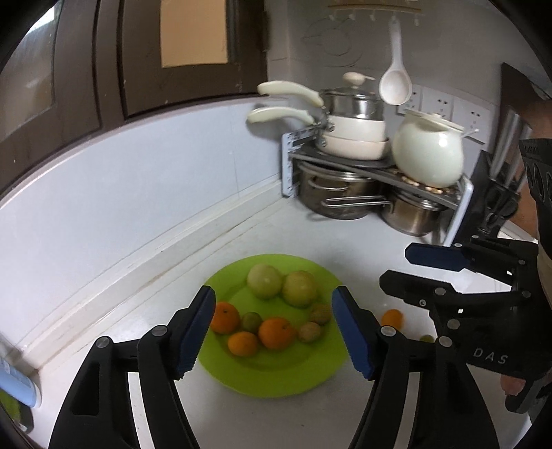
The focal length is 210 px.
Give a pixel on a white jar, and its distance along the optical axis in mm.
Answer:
[428,152], 267 mm

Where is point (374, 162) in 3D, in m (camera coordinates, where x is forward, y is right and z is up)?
(0.384, 0.207, 0.146)

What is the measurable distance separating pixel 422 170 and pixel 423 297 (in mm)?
300

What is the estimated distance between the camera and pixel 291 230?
0.439 m

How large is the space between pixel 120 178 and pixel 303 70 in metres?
0.468

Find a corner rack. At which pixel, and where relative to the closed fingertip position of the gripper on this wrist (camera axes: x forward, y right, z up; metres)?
(362, 169), offset (0.243, 0.172, 0.160)

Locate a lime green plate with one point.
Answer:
[276,374]

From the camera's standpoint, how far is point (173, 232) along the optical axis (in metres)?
0.353

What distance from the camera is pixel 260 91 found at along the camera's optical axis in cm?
31.8

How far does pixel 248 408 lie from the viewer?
0.178m

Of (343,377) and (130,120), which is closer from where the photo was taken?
(343,377)

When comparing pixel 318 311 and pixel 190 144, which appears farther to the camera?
pixel 190 144

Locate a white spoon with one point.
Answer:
(395, 83)

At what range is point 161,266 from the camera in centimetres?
33.8

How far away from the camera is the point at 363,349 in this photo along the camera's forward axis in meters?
0.069

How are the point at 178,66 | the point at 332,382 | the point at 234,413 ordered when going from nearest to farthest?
1. the point at 234,413
2. the point at 332,382
3. the point at 178,66

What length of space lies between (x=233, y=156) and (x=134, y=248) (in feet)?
0.830

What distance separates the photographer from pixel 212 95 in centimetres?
36.0

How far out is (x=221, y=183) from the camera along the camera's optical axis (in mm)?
402

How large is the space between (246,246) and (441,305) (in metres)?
0.353

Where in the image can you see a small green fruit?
(428, 338)

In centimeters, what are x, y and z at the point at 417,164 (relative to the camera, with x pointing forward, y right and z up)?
(29.5, 25.2, 12.1)
